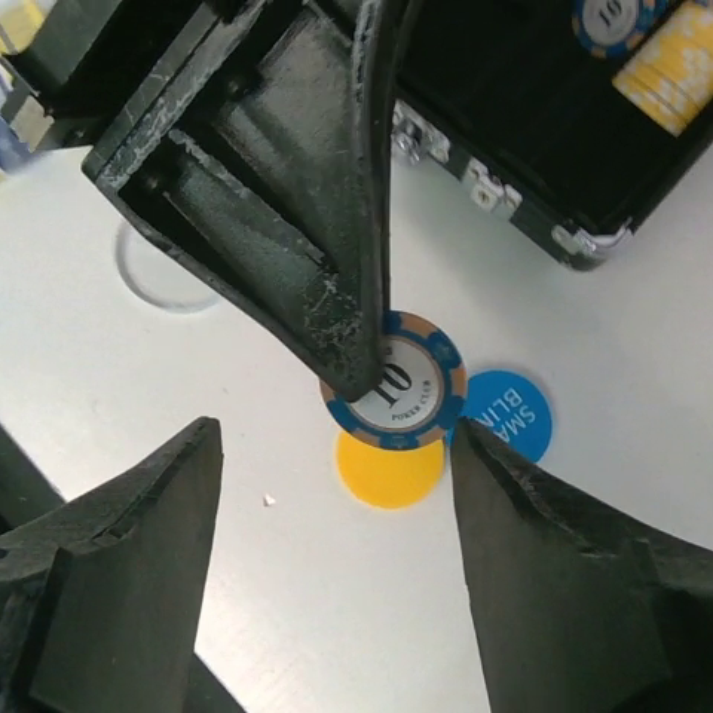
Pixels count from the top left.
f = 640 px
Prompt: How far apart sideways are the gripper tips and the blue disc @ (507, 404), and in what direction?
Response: I'd say 78 mm to the right.

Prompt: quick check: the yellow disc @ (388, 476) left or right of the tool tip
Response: Easy: right.

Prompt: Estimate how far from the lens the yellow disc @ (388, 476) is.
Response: 293 mm.

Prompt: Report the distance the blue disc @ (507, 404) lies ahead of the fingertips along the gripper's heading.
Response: 88 mm in the pointing direction.

